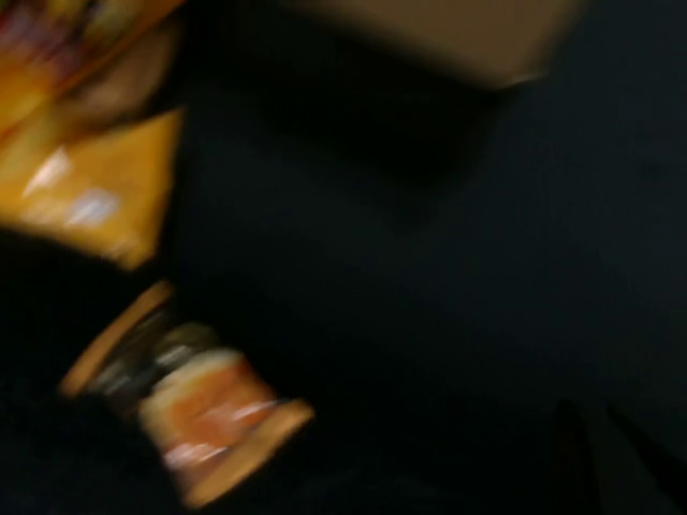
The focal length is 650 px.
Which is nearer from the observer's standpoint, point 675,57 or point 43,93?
point 43,93

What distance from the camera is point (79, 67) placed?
301 millimetres

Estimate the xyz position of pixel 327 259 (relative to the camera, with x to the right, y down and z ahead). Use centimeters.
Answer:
(-0.7, -0.6, 31.7)

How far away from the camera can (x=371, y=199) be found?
0.329 meters

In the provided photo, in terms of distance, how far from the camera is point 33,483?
26.6cm

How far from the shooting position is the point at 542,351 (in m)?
0.325

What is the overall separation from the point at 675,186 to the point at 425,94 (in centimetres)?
14.7

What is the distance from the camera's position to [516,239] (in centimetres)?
33.8

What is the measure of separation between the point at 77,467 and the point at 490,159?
0.246 meters

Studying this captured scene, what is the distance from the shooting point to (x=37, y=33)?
0.296 m

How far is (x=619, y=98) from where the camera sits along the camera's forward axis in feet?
1.207

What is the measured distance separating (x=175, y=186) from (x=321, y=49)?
0.106m

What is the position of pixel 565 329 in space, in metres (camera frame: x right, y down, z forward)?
(0.113, 0.030, 0.330)

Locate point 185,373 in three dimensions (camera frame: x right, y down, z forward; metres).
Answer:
(-0.068, 0.045, 0.286)

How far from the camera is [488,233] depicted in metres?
0.336

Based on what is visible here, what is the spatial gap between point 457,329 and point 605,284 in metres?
0.085

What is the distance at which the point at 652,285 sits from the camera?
1.125 ft

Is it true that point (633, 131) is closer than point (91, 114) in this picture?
No

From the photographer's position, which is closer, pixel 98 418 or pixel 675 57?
pixel 98 418

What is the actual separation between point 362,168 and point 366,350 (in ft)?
0.304

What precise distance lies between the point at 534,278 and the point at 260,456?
0.163 meters
